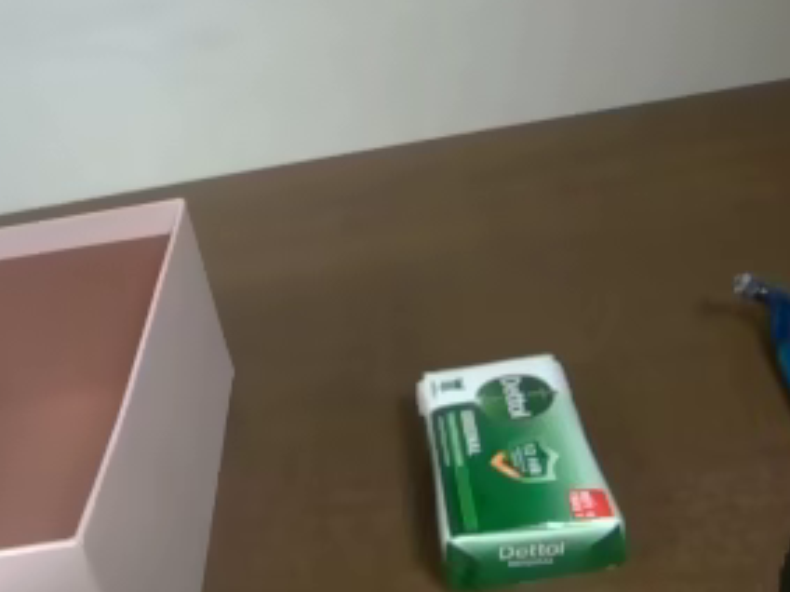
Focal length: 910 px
Operator: What's the minimum gripper opening that fits around the green Dettol soap bar?
a. 21 mm
b. 13 mm
c. 53 mm
d. 33 mm
Robot: c
Operator: Where along the depth axis is the green Dettol soap bar, counting from the camera?
a. 497 mm
b. 289 mm
Robot: b
